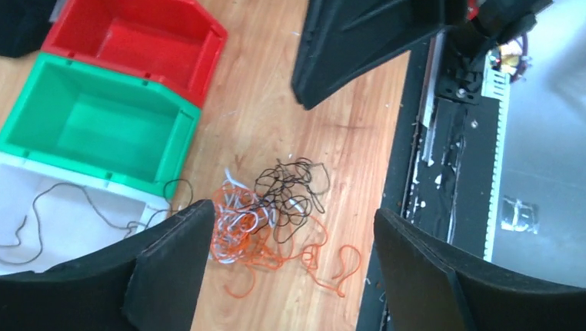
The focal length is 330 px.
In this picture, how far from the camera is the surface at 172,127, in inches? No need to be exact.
Approximately 16 inches.
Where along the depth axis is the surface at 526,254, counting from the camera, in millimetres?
Estimated at 457 millimetres.
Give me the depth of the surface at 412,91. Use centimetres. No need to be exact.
The camera is 51 centimetres from the surface at 412,91.
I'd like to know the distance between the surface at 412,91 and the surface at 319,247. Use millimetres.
Somewhere around 276 millimetres.
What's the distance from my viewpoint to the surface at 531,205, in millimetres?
That's 475 millimetres.
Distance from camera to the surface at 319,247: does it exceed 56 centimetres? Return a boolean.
false
